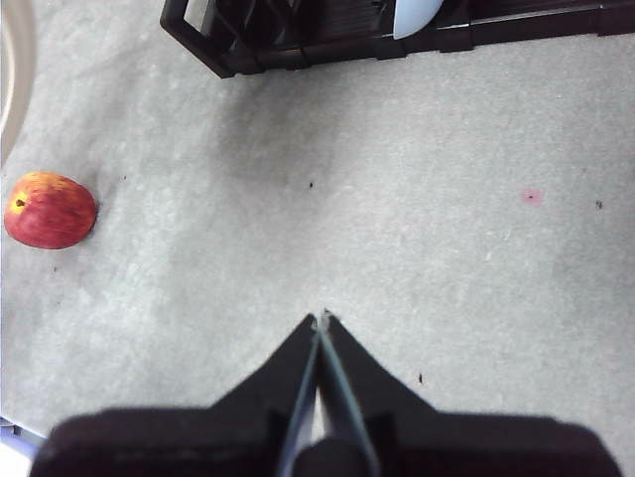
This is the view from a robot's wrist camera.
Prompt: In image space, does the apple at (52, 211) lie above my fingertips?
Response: yes

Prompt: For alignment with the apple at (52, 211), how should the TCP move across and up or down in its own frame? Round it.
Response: left 10 inches, down 2 inches

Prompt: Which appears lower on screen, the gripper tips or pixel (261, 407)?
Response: pixel (261, 407)

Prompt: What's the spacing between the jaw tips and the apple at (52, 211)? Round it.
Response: 15 inches

